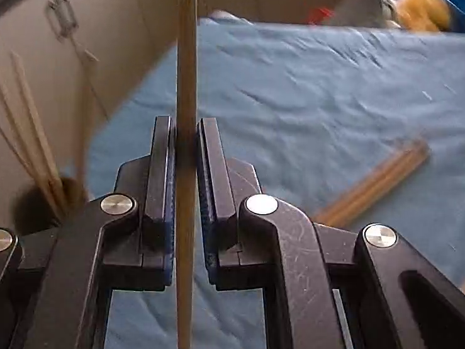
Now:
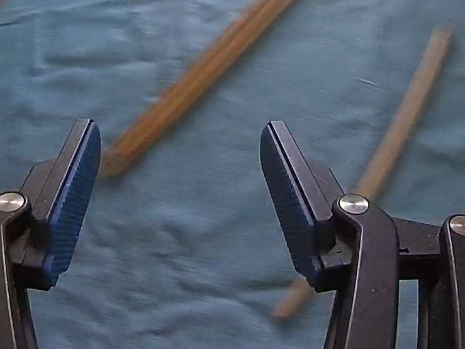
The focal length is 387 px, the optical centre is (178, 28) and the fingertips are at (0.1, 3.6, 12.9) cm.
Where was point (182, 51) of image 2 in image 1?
[321, 191]
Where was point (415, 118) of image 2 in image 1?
out of view
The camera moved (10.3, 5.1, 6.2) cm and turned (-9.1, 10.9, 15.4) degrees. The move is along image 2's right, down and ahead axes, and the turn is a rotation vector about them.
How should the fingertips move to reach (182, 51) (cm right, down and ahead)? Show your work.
Match in image 1: (321, 191)
Lens distortion: too large to triangulate
Estimated depth ≈ 33.4 cm
Right of the camera = (x - centre x) × depth / focal length = (182 - 178) × 33.4 / 387 = 0.3 cm
Down from the camera = (y - centre y) × depth / focal length = (51 - 28) × 33.4 / 387 = 2.0 cm
Offset = (right, down, depth) - fingertips = (0.3, 2.0, 33.4) - (0.1, 3.6, 12.9) = (0.2, -1.6, 20.5) cm
Would the fingertips close on that exact spot? no
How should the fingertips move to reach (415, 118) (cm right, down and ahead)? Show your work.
Match in image 1: out of view, so can't triangulate
Estimated depth ≈ 21.5 cm
Right of the camera ≈ 15.6 cm
Down from the camera ≈ 5.9 cm
Offset = (right, down, depth) - fingertips = (15.6, 5.9, 21.5) - (0.1, 3.6, 12.9) = (15.5, 2.3, 8.6) cm
Would the fingertips close on that exact spot? no
